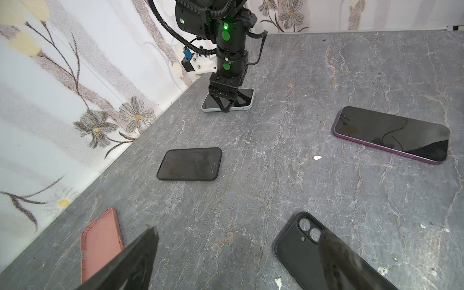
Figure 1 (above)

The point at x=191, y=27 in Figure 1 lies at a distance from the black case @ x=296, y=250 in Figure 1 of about 0.376 m.
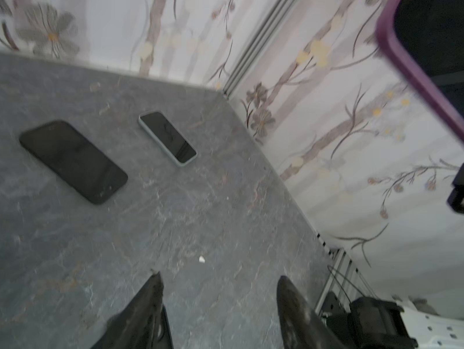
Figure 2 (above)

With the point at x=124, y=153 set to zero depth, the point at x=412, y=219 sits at 0.213 m.
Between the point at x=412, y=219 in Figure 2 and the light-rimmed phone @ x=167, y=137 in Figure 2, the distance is 0.708 m.
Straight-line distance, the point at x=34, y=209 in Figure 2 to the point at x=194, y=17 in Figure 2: 0.574 m.
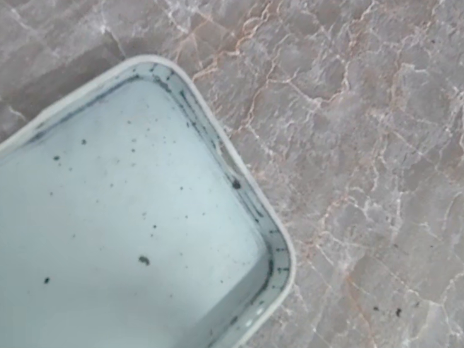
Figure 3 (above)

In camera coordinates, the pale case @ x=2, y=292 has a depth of 0.091 m.
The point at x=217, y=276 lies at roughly 0.120 m from the camera.
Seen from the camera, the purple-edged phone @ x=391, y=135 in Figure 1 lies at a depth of 0.271 m.
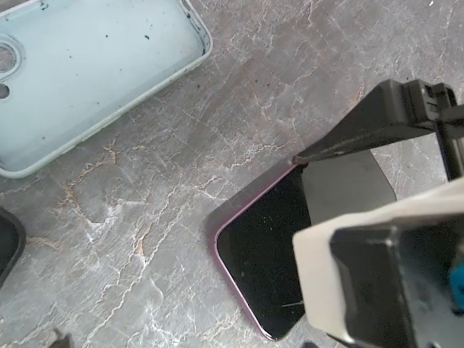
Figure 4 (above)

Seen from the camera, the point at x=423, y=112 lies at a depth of 0.177 m.
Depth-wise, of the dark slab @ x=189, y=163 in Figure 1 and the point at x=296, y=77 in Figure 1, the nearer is the dark slab @ x=189, y=163 in Figure 1.
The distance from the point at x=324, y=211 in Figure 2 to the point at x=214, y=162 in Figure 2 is 0.450 m.
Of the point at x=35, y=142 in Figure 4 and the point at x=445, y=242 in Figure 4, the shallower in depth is the point at x=445, y=242 in Figure 4.
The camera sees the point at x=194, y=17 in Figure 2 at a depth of 0.545 m.
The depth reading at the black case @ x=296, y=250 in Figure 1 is 0.223 m.
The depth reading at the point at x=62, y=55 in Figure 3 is 0.110 m.
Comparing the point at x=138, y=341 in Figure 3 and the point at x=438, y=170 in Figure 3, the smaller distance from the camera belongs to the point at x=138, y=341 in Figure 3.
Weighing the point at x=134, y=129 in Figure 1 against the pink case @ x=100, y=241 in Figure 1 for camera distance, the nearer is the pink case @ x=100, y=241 in Figure 1.
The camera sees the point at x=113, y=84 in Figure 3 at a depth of 0.113 m.
